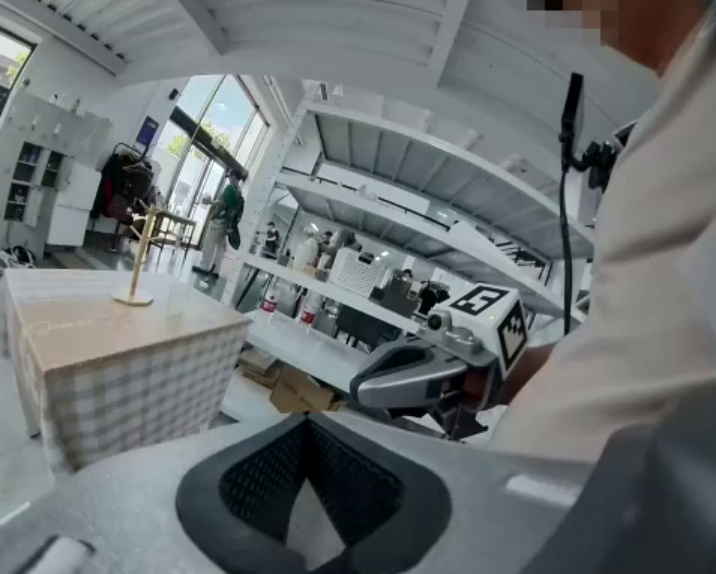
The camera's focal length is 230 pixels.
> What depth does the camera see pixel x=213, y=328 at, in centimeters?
Around 67.9 cm
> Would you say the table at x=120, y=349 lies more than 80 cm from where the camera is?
No
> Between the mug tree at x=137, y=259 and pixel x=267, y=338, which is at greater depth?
Pixel x=267, y=338
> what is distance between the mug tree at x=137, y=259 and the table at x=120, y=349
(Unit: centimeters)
Around 38.9 cm
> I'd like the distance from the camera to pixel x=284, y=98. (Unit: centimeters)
Around 464.1 cm
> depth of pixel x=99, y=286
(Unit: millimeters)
Around 486 mm
